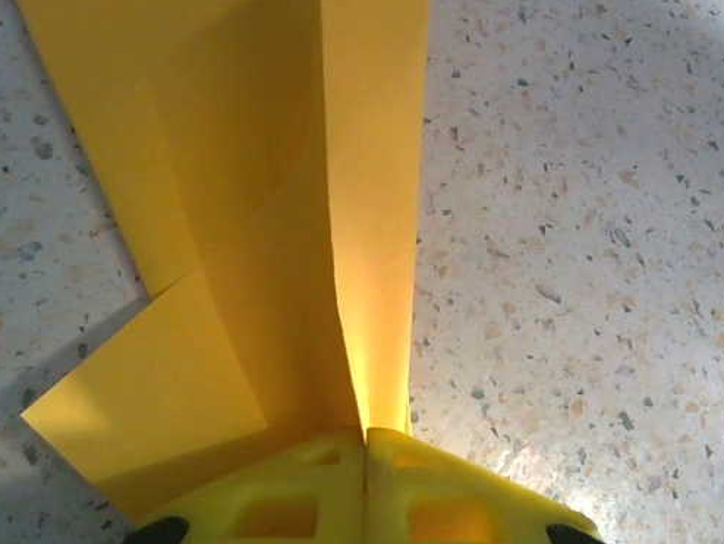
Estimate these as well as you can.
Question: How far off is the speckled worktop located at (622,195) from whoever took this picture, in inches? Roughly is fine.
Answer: 5in.

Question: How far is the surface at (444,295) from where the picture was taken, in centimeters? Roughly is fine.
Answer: 11cm.

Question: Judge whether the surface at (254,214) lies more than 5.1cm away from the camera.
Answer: Yes.

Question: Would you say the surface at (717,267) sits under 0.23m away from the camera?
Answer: Yes.

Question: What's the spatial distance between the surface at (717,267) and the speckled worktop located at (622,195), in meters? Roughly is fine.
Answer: 0.03m.

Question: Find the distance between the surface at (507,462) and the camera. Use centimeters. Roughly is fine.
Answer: 11cm.

